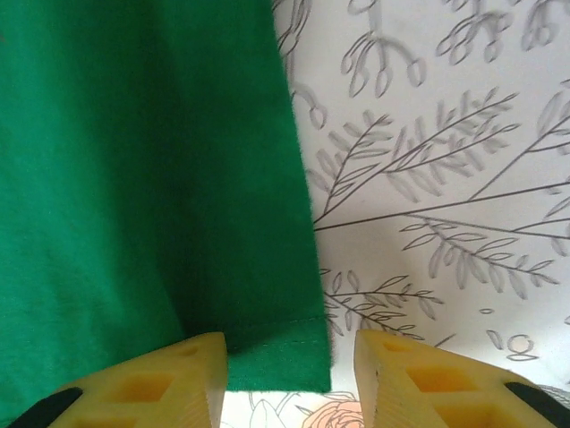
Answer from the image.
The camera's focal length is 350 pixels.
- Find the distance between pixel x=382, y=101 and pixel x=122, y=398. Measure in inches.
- about 3.2 inches
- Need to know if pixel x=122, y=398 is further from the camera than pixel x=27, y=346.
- no
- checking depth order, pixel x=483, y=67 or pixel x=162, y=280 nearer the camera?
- pixel x=483, y=67
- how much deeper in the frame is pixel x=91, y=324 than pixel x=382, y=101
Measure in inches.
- about 0.9 inches
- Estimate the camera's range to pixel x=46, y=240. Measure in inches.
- about 3.8 inches
